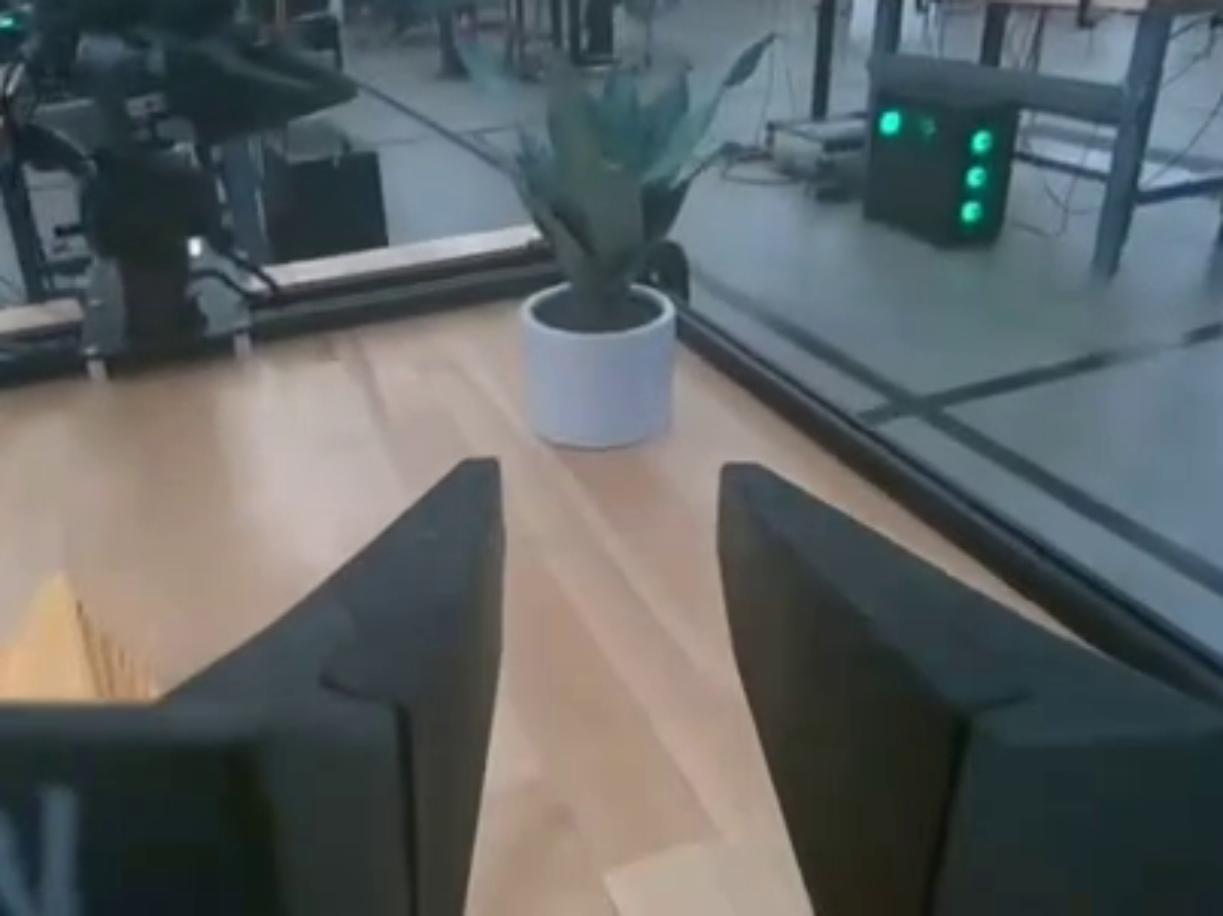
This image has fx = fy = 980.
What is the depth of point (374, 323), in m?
0.812
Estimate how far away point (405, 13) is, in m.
4.221
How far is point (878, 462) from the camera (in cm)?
55.7
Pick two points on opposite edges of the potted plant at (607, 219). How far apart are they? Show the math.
Real size ≈ 22.5 cm
Opposite edges: (550, 442), (644, 81)
Apparent size = √((644 - 550)² + (442 - 81)²) = 373 px
